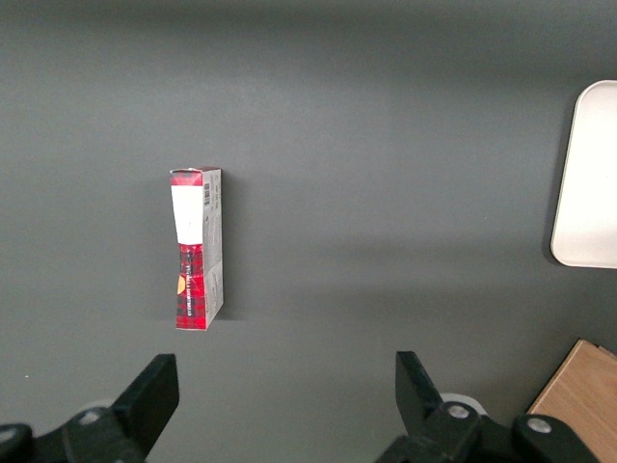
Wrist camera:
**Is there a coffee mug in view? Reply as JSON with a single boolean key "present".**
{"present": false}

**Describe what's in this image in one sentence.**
A slim red and white carton lies on a plain grey surface, with a pale rounded-corner object and a wooden item partly in view at the right and two gripper fingers at the bottom.

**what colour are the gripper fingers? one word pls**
Black

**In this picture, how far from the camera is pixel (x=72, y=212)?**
Approximately 53.9 cm

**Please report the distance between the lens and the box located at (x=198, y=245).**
Approximately 45.2 cm

